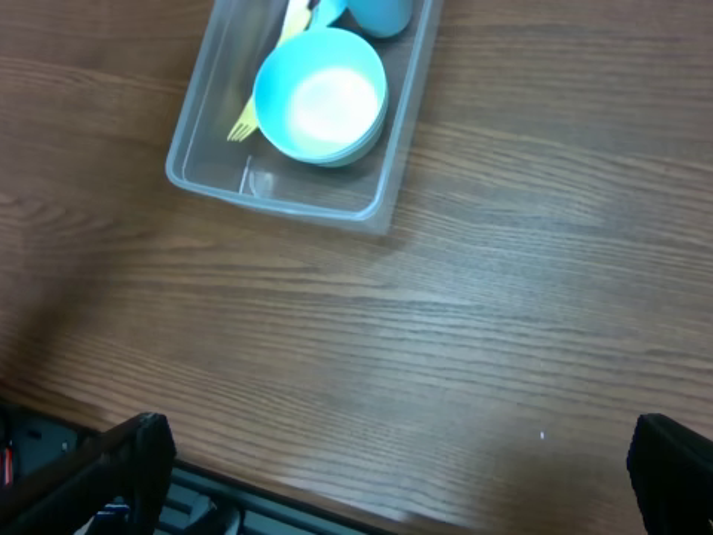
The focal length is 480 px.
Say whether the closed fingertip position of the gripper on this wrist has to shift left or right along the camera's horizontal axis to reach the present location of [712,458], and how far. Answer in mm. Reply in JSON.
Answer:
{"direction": "right", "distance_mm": 47}

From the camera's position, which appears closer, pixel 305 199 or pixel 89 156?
pixel 305 199

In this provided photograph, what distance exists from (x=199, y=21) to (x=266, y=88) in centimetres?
18.1

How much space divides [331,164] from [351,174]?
2.6 cm

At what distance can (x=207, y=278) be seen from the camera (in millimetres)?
490

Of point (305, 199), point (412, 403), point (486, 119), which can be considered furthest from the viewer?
point (305, 199)

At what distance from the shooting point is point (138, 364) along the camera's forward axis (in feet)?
1.614

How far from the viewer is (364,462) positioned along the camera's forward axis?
419 mm

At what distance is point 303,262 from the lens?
0.466 m

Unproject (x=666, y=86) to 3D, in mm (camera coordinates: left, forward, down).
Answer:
(-278, 408, -162)

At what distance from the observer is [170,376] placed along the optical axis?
481 millimetres

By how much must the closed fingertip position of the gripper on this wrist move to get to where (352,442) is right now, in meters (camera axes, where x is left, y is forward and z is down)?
(0.010, 0.330, 0.119)

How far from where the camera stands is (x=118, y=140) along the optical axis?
54.8 centimetres

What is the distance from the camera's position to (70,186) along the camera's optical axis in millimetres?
553

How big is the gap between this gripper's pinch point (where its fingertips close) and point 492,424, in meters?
0.335

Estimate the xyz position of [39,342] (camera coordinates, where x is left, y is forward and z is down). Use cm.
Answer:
(32.9, 52.6, 7.8)

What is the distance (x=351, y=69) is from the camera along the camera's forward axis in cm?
45.4

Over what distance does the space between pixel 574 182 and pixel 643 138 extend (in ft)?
0.235

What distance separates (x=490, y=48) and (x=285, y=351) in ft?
1.150

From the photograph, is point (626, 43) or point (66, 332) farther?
point (66, 332)

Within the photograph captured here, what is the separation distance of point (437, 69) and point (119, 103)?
35.5 cm

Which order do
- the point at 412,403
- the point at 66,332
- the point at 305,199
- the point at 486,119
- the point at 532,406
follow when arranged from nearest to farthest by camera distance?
the point at 532,406 → the point at 412,403 → the point at 486,119 → the point at 305,199 → the point at 66,332

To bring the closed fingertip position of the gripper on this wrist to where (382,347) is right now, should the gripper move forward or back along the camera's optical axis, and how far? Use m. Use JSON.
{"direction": "forward", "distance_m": 0.338}

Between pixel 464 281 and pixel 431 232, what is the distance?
54 mm

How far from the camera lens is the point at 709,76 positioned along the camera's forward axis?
0.400 metres

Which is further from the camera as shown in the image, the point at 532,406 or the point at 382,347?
the point at 382,347

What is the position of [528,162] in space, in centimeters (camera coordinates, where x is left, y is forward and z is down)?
(-15.7, 42.8, -9.6)
